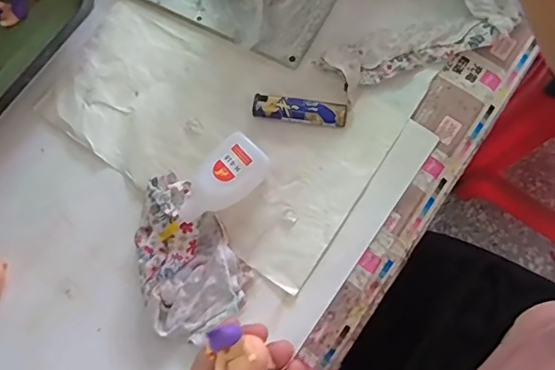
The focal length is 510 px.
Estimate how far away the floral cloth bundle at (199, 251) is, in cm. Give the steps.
Edge pixels: (189, 181), (189, 342)
Actual size ≈ 12.6 cm
Size in the image = 342 - 181 = 161 px
Depth = focal length * actual size / size in the image = 510 * 12.6 / 161 = 39.9 cm
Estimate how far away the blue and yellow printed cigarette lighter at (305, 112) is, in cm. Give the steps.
Edge pixels: (253, 103), (347, 116)
Actual size ≈ 8.2 cm
Size in the image = sqrt((347 - 253)^2 + (116 - 103)^2) = 95 px
Depth = focal length * actual size / size in the image = 510 * 8.2 / 95 = 44.0 cm
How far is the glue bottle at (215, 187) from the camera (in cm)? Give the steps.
Edge pixels: (160, 239), (258, 147)
Actual size ≈ 10.8 cm
Size in the image = sqrt((258 - 160)^2 + (239 - 147)^2) = 134 px
Depth = focal length * actual size / size in the image = 510 * 10.8 / 134 = 41.1 cm
